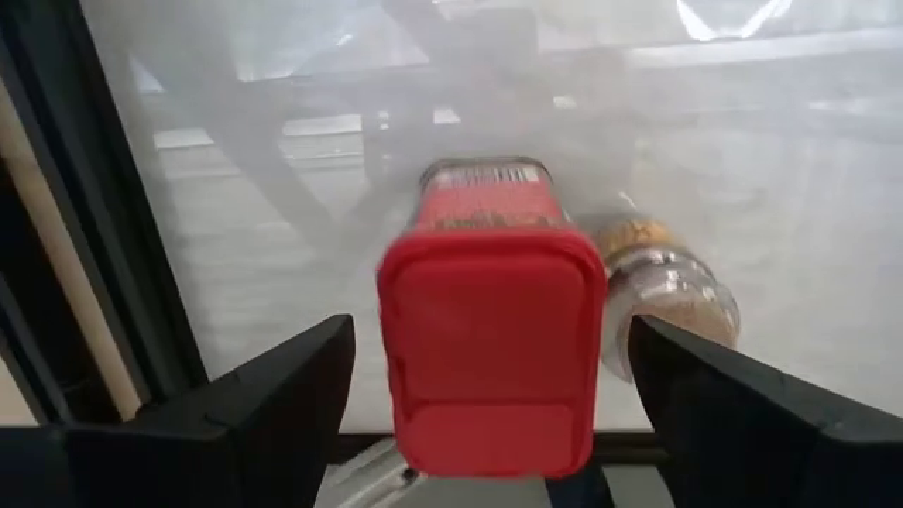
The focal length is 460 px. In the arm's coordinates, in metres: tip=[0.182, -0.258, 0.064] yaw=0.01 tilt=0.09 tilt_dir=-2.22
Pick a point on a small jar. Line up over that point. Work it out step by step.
Small jar: pixel (663, 288)
Spot straight below the gripper: (496, 338)
Offset right in the image ≈ 0.044 m
Offset up in the image ≈ 0.005 m
Image right, in the arm's axes = (cos(yaw), sin(yaw)) = (cos(0.01), sin(0.01)) = (1.000, 0.010)
Image up, in the arm's axes = (-sin(yaw), cos(yaw)) = (-0.010, 1.000)
Move = offset right × image right + offset up × image up = 0.044 × (1.000, 0.010) + 0.005 × (-0.010, 1.000) = (0.044, 0.005) m
New position = tip + move = (0.182, -0.258) + (0.044, 0.005) = (0.226, -0.253) m
Length of the move = √(0.044² + 0.005²) = 0.044 m
Lined up already (within 0.02 m)? 0.044 ≥ 0.02, so no
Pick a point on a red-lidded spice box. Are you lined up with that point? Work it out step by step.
Red-lidded spice box: pixel (491, 339)
Spot straight below the gripper: (496, 338)
Offset right in the image ≈ -0.002 m
Offset up in the image ≈ 0.009 m
Image right, in the arm's axes = (cos(yaw), sin(yaw)) = (cos(0.01), sin(0.01)) = (1.000, 0.010)
Image up, in the arm's axes = (-sin(yaw), cos(yaw)) = (-0.010, 1.000)
Move = offset right × image right + offset up × image up = -0.002 × (1.000, 0.010) + 0.009 × (-0.010, 1.000) = (-0.002, 0.009) m
New position = tip + move = (0.182, -0.258) + (-0.002, 0.009) = (0.180, -0.249) m
Length of the move = √((-0.002)² + 0.009²) = 0.009 m
Lined up (within 0.02 m)? 0.009 < 0.02, so yes
